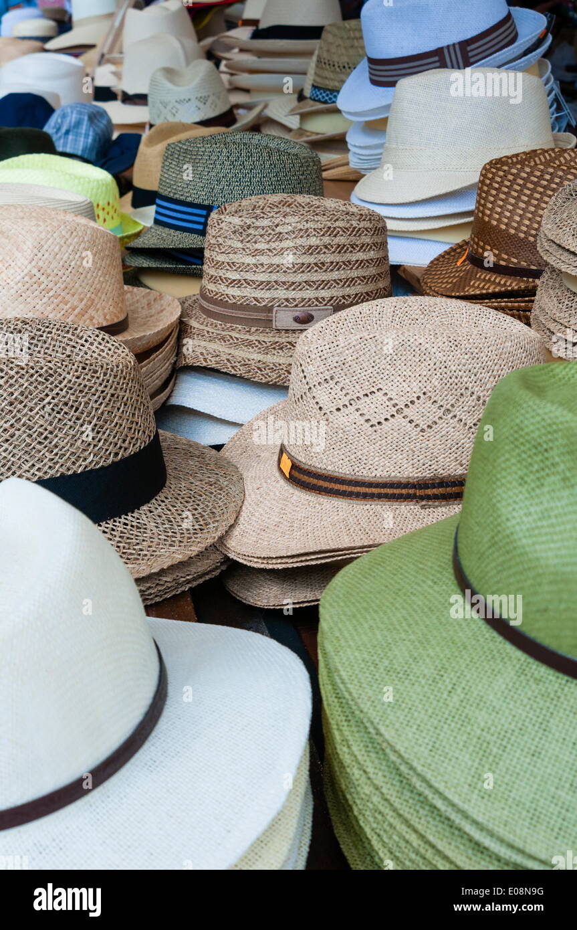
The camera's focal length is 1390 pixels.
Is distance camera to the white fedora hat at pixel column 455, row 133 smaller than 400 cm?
yes
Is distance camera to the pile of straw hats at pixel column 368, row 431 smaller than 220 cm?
yes
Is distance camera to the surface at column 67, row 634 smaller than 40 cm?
no
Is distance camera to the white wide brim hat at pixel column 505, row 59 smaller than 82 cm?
no
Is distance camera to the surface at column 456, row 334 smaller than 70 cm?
no
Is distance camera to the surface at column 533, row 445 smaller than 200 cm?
yes
